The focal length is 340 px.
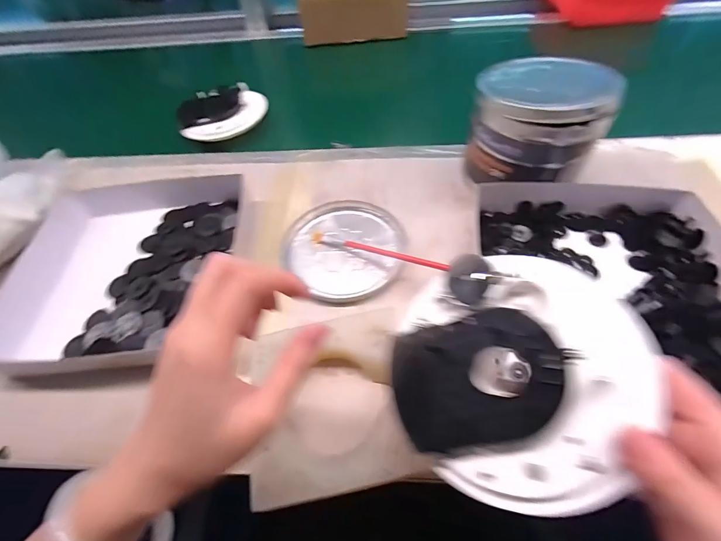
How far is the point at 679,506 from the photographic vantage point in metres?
0.134

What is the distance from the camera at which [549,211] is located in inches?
14.27

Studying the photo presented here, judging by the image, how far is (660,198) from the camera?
0.339 m

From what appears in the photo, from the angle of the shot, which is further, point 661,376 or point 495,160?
point 495,160

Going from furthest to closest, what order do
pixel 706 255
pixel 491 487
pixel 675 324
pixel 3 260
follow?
pixel 3 260, pixel 706 255, pixel 675 324, pixel 491 487

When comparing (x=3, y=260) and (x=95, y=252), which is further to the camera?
(x=95, y=252)

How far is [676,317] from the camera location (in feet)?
0.940

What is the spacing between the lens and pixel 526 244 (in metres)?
0.349

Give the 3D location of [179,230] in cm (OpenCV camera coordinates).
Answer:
(-20.5, -4.5, 38.9)

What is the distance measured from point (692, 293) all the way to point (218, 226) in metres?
0.464

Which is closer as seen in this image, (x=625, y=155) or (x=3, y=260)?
(x=3, y=260)

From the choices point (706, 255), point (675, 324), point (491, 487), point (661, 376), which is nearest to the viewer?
point (661, 376)

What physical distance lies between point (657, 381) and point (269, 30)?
2.922 ft

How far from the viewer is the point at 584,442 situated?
6.10 inches

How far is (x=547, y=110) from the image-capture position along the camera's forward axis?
1.010 ft

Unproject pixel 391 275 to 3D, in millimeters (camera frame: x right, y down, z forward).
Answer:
(31, 5, 342)

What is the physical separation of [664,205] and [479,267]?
0.919ft

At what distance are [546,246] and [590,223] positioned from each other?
5.4 cm

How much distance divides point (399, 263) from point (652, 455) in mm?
235

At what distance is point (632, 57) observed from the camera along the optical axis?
2.395 feet

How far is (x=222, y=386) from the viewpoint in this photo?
0.149 metres

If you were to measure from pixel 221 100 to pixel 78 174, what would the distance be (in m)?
0.215

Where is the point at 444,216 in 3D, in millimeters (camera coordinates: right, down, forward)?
(95, -61, 388)
